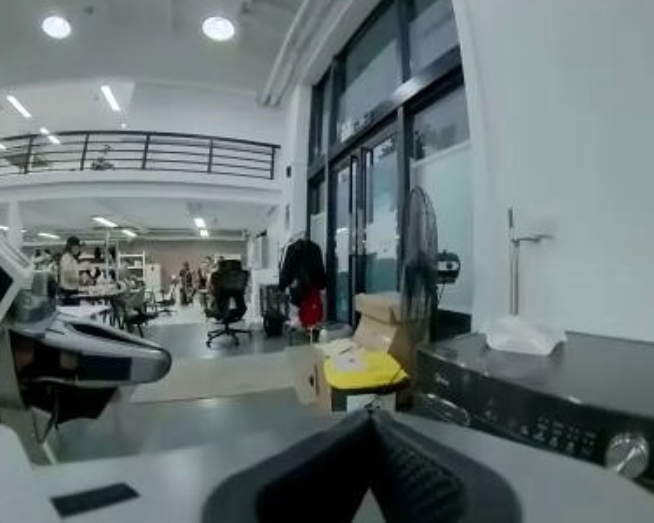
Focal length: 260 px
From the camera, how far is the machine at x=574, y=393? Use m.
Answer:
~0.27 metres.
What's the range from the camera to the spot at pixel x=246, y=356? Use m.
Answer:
~3.06 metres.
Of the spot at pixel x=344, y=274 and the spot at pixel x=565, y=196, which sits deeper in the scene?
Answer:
The spot at pixel x=344, y=274.
